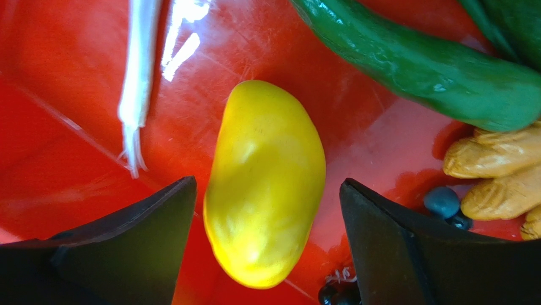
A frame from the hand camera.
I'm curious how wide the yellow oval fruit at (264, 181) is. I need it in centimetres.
5.5 centimetres
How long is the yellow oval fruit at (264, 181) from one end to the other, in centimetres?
9.4 centimetres
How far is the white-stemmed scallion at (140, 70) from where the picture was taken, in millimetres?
145 millimetres
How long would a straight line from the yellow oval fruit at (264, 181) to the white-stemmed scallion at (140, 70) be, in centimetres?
9.1 centimetres
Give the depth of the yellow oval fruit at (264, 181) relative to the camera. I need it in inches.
4.7 inches
